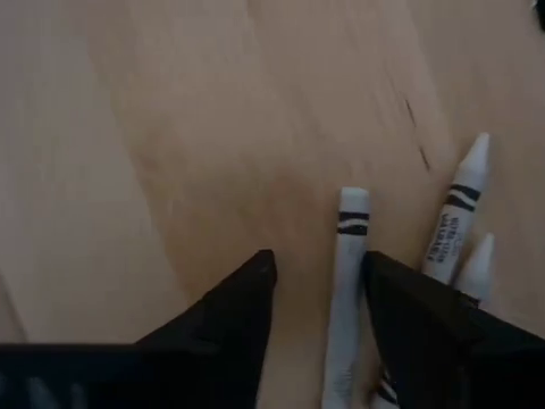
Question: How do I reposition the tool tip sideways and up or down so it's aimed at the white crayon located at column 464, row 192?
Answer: right: 43 millimetres, up: 22 millimetres

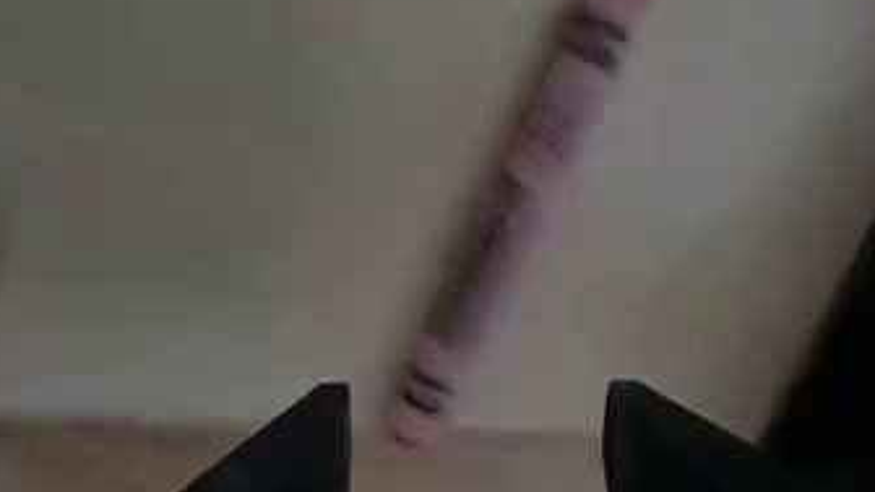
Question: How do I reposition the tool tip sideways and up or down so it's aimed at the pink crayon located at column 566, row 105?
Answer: right: 14 millimetres, up: 34 millimetres

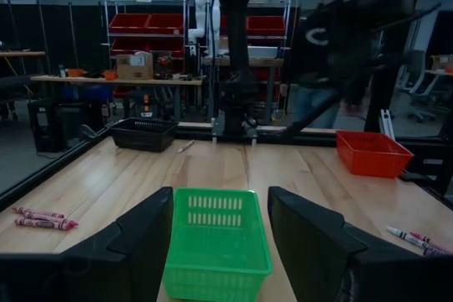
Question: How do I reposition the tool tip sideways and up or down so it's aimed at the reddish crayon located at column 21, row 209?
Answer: left: 287 millimetres, down: 166 millimetres

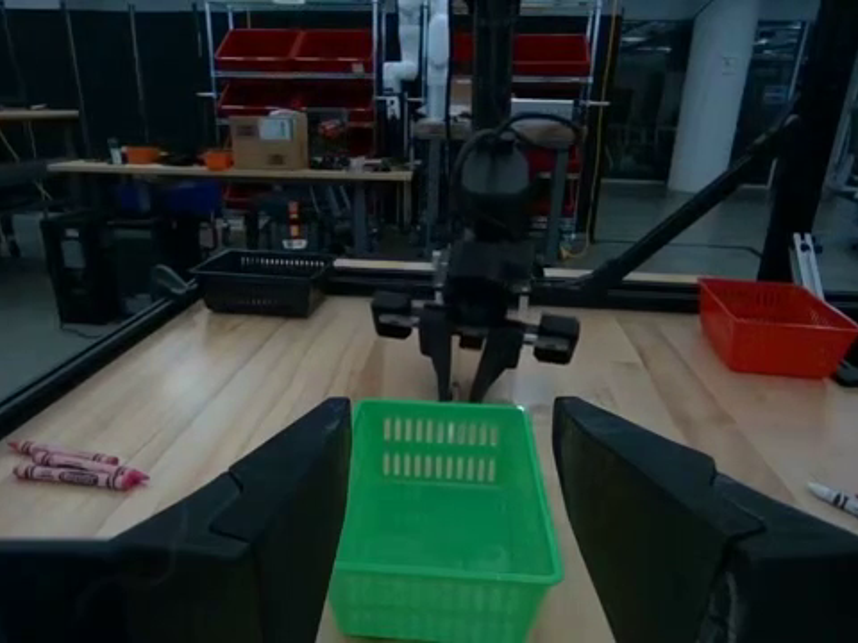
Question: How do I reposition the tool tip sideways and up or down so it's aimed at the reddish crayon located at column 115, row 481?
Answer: left: 205 millimetres, down: 169 millimetres

